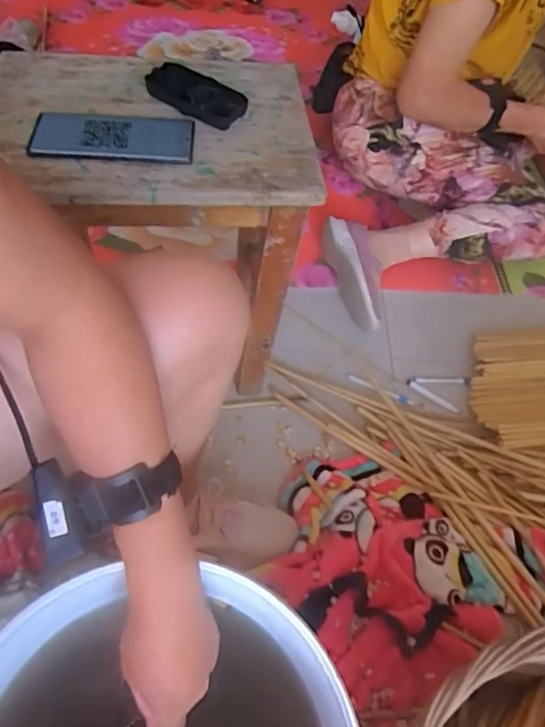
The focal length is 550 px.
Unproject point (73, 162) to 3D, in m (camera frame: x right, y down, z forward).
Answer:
(-0.196, -0.199, 0.527)

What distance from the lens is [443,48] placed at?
3.002ft

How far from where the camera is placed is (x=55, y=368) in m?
0.34

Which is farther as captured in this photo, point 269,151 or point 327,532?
point 327,532

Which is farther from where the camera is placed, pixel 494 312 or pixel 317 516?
pixel 494 312

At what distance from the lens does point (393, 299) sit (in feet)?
3.52

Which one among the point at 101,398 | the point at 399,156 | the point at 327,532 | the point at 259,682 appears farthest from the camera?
the point at 399,156

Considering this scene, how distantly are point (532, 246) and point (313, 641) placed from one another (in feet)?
2.87

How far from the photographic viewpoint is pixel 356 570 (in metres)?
0.74

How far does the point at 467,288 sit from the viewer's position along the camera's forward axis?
3.665 feet

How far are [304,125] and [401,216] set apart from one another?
0.58m

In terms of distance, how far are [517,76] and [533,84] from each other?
0.04 meters

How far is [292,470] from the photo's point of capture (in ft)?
2.82

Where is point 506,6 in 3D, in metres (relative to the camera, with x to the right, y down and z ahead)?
(0.380, -0.579, 0.862)

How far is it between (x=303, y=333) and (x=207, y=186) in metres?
0.50

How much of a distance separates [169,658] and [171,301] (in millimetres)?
256

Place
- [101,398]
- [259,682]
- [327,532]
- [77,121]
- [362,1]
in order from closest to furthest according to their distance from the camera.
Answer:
[101,398], [259,682], [77,121], [327,532], [362,1]

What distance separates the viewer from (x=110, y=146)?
53.6 cm

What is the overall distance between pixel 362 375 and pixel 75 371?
686 mm

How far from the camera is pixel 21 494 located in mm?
770

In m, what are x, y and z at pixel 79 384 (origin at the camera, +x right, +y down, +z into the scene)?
(-0.125, 0.013, 0.351)

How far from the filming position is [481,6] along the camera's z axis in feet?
2.72

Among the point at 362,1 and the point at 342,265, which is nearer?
the point at 342,265
